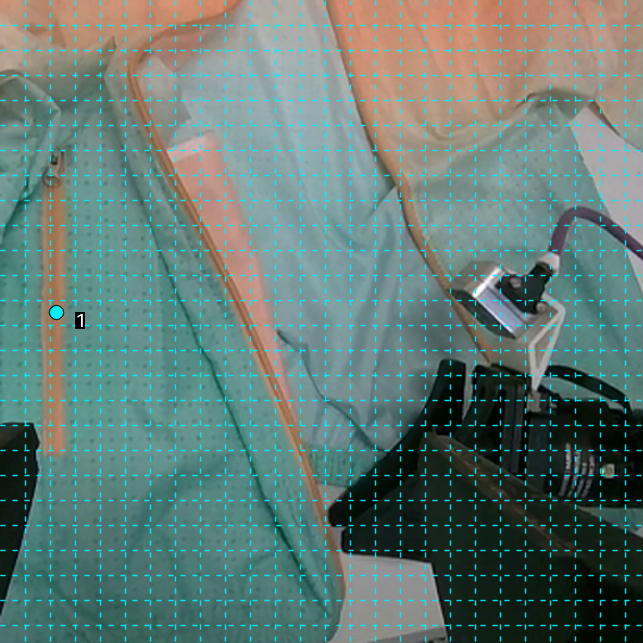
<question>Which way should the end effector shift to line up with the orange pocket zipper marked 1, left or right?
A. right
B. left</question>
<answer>B</answer>
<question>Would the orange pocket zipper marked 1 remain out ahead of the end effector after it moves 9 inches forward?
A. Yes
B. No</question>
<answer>B</answer>
